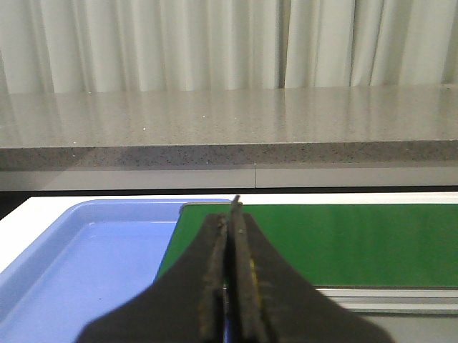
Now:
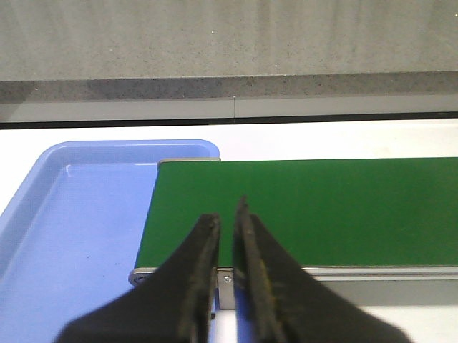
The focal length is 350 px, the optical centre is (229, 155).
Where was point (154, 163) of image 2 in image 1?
[172, 221]
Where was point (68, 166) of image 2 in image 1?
[91, 224]
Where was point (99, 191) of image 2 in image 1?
[119, 243]
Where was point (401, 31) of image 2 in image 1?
[410, 116]
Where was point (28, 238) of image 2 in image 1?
[41, 281]
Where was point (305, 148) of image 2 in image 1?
hidden
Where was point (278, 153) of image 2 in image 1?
hidden
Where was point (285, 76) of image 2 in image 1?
[302, 144]
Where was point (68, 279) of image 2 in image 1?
[76, 320]
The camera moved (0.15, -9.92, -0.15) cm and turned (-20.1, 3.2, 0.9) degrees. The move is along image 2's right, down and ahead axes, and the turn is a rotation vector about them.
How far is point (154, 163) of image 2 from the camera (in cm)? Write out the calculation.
Match in image 1: (172, 221)
Lens distortion: small
Without the rotation = (172, 221) rotated by (20.1, -3.2, -0.9) degrees = (152, 98)
Parallax in y = 98 - 163 = -65 px
Pixels from centre = 98 - 155 = -57 px
Depth = (focal length * move down - pixels from centre * move ahead) / parallax = (350 * (-9.92) - (-57) * (-0.15)) / (-65) = (-3472 - 8.55) / (-65) = -3480.55 / (-65) = 53.5 cm
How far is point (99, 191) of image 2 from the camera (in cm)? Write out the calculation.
Match in image 1: (119, 243)
Lens distortion: small
Without the rotation = (119, 243) rotated by (20.1, -3.2, -0.9) degrees = (101, 121)
Parallax in y = 121 - 191 = -70 px
Pixels from centre = 121 - 155 = -34 px
Depth = (focal length * move down - pixels from centre * move ahead) / parallax = (350 * (-9.92) - (-34) * (-0.15)) / (-70) = (-3472 - 5.1) / (-70) = -3477.1 / (-70) = 49.7 cm
